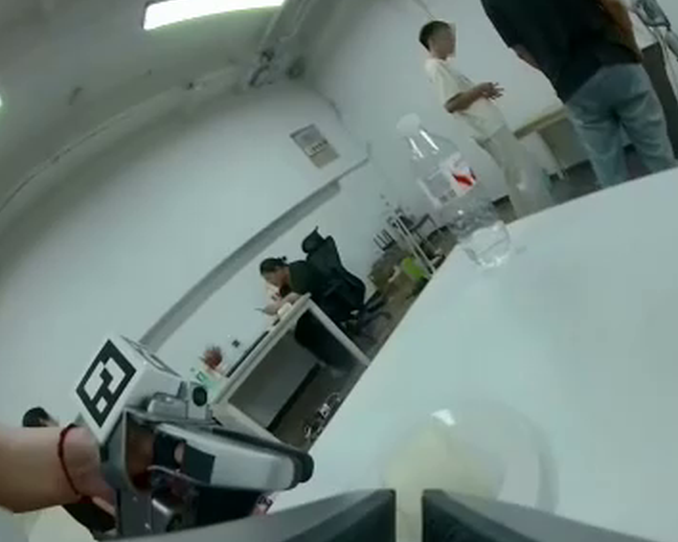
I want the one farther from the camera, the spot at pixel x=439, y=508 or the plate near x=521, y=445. The plate near x=521, y=445.
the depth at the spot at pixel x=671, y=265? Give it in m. 0.145 m.
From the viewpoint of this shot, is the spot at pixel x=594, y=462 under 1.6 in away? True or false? False.
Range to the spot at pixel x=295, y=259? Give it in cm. 302.8 cm.
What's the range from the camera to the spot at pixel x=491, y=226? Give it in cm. 35.7 cm.
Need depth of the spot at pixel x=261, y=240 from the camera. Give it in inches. 115.4 in.
